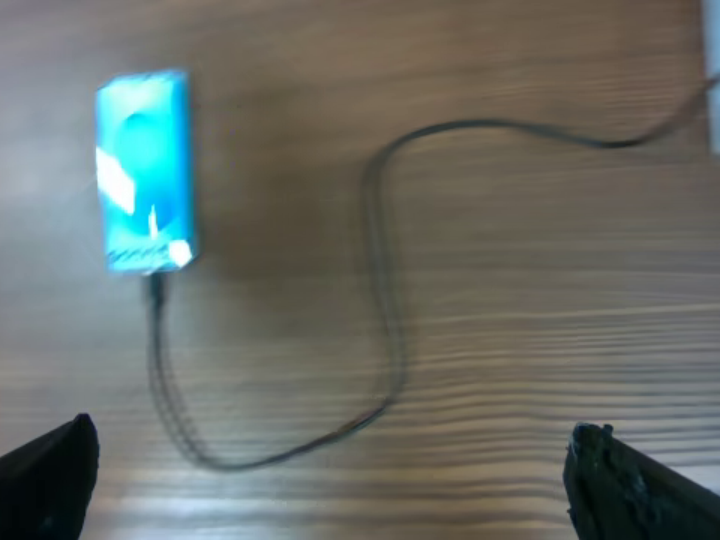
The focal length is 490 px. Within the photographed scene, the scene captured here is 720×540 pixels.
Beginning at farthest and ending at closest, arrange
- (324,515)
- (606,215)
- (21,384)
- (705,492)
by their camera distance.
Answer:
(21,384) > (324,515) > (606,215) > (705,492)

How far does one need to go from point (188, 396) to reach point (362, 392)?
0.442 feet

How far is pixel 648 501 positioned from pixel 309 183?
1.013 ft

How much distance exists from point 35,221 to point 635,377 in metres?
0.46

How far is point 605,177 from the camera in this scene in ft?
1.09

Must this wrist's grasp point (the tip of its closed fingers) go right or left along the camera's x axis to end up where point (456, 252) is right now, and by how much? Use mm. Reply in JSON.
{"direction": "right", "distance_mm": 73}

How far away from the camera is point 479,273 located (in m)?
0.34

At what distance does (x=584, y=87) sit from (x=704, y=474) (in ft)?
0.88

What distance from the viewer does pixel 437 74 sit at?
34.5 cm

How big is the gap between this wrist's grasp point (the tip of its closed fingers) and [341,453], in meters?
0.28

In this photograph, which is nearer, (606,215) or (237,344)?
(606,215)

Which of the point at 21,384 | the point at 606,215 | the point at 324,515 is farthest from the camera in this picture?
the point at 21,384

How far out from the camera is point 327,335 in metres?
0.35

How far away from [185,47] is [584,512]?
0.39m

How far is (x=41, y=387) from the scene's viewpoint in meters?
0.38

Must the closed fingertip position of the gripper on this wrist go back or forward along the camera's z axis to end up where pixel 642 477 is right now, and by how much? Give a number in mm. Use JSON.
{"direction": "back", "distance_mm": 19}

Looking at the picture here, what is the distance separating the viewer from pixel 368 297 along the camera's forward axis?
35.1cm

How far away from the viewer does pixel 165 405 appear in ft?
1.21

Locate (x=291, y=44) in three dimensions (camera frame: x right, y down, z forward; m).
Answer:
(-0.051, -0.167, 0.356)

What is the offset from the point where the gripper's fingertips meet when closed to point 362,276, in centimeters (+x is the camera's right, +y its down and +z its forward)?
(0.7, -3.0, 25.7)

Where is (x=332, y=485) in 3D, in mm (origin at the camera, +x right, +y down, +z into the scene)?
(-21, 158, 356)

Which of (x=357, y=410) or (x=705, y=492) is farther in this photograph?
(x=357, y=410)

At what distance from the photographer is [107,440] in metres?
0.38

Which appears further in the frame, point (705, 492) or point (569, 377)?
point (569, 377)

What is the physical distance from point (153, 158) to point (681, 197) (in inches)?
14.56

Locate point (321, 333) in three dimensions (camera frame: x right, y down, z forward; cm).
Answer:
(-2.8, 4.7, 35.5)

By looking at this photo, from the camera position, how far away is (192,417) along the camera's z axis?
36.7cm
